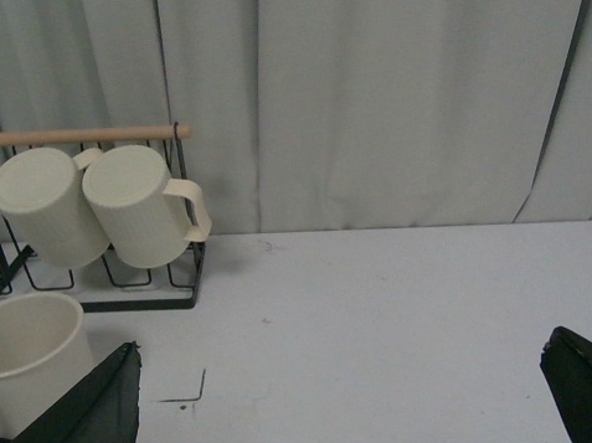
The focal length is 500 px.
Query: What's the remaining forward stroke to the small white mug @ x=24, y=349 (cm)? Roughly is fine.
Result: About 23 cm, forward only.
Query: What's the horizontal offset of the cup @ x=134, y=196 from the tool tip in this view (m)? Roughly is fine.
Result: Around 0.13 m to the left.
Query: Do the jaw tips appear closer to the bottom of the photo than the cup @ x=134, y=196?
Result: Yes.
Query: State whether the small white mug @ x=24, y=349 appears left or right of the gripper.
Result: I'd say left.
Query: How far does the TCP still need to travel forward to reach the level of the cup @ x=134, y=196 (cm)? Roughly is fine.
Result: Roughly 30 cm ahead of the tips.
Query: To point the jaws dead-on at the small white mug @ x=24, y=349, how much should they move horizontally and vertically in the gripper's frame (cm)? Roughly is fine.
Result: The gripper should go 22 cm to the left and 22 cm down.
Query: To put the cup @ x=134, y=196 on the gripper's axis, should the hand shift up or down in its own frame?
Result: In the end effector's frame, the vertical direction toward the cup @ x=134, y=196 is down.
